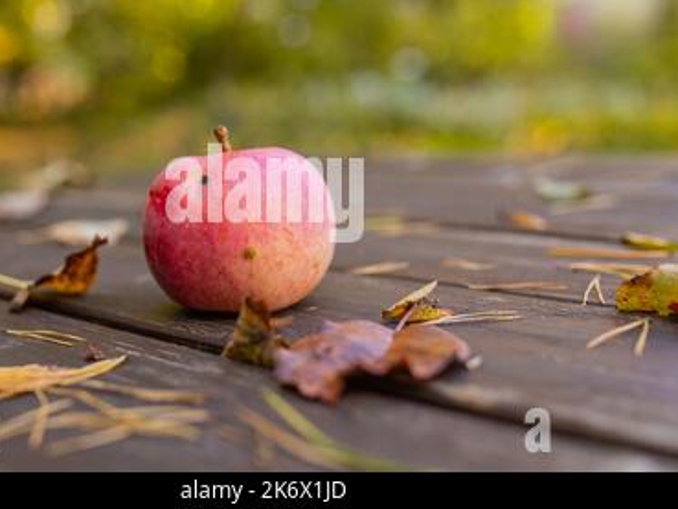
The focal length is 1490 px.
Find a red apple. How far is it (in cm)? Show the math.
Position in the image: (239, 228)
Opposite edges: (144, 236), (333, 219)
Apparent size = sqrt((333 - 144)**2 + (236 - 219)**2) = 190 px
Physical size ~ 7.0 cm
Depth = focal length * physical size / apparent size = 1490 * 7.0 / 190 = 54.9 cm
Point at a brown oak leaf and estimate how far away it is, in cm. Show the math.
Position in the image: (364, 355)
Opposite edges: (276, 366), (465, 344)
Apparent size = sqrt((465 - 276)**2 + (366 - 344)**2) = 190 px
Physical size ~ 5.8 cm
Depth = focal length * physical size / apparent size = 1490 * 5.8 / 190 = 45.5 cm
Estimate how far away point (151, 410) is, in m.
0.434
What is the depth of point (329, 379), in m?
0.445
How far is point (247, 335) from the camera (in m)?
0.476
